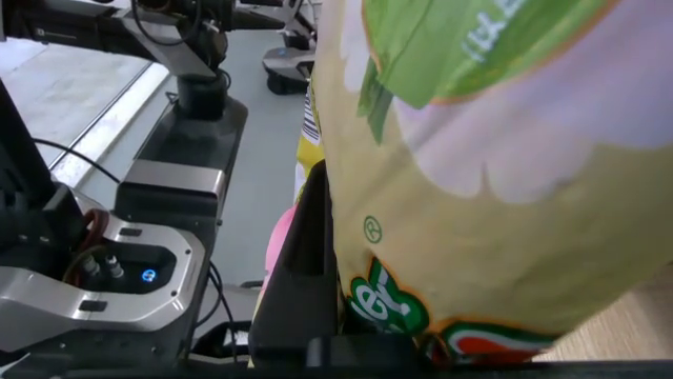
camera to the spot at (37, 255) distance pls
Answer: Around 348 mm
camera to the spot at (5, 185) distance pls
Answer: Around 297 mm
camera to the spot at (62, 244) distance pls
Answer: Around 345 mm
